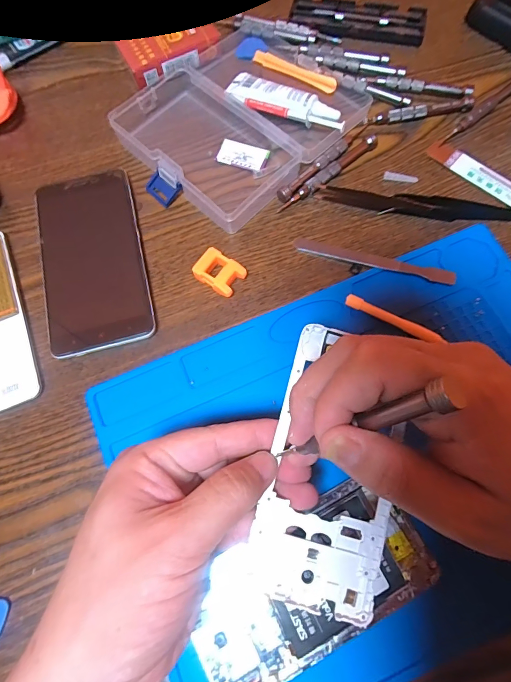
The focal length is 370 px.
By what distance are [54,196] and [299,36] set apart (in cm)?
26.9

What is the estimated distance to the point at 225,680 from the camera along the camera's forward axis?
202 mm

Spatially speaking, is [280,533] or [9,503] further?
[9,503]

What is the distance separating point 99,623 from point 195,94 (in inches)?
15.33

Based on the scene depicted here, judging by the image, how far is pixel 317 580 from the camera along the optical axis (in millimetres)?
189

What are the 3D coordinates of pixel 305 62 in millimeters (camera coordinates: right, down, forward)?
(46, -253, 338)

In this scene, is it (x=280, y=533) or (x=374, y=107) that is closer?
(x=280, y=533)

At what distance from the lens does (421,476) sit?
0.444 feet

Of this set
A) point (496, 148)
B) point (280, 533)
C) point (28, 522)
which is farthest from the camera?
point (496, 148)

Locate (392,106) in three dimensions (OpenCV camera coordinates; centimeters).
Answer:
(11.9, -20.3, 32.3)

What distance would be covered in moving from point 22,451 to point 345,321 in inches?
9.41

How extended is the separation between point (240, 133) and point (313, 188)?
88 mm

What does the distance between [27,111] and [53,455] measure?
0.314m

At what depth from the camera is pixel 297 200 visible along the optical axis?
0.971 ft

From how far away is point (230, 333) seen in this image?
271 millimetres

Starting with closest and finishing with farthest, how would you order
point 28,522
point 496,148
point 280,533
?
point 280,533, point 28,522, point 496,148

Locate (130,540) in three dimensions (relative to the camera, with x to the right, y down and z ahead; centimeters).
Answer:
(-5.1, 8.1, 15.1)

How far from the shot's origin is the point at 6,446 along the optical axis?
252mm

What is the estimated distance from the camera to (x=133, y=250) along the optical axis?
0.285 meters

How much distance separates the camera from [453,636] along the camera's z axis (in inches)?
8.12

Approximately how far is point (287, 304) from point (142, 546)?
0.182 metres

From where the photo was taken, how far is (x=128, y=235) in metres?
0.289
